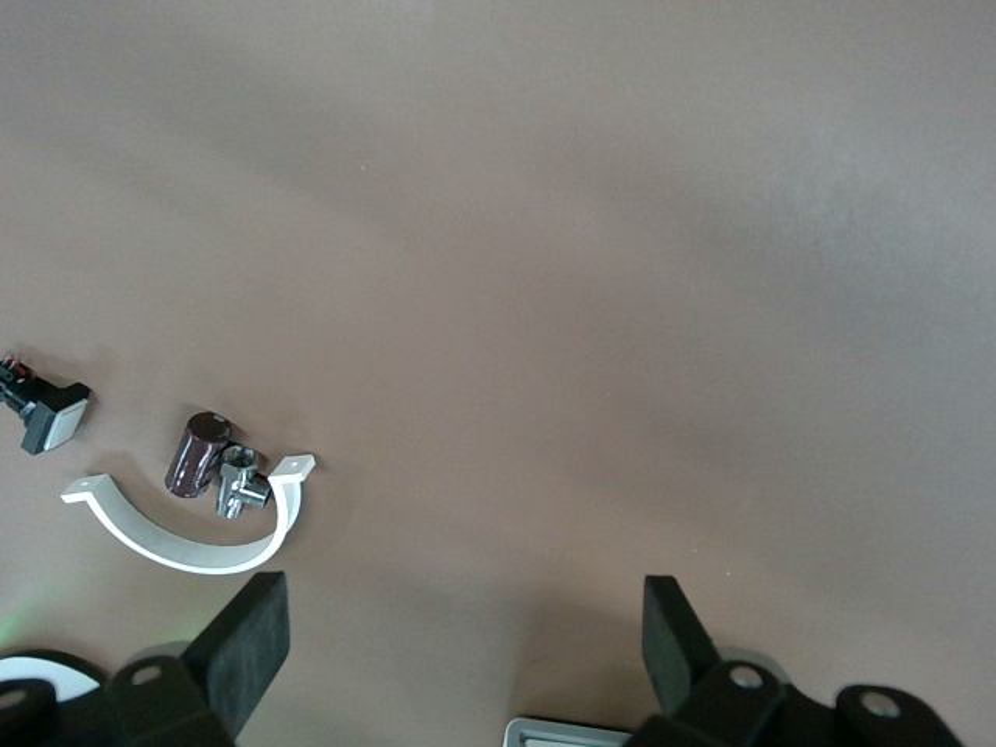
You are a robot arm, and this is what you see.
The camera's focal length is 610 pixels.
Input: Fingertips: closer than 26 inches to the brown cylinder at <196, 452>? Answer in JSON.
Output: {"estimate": true}
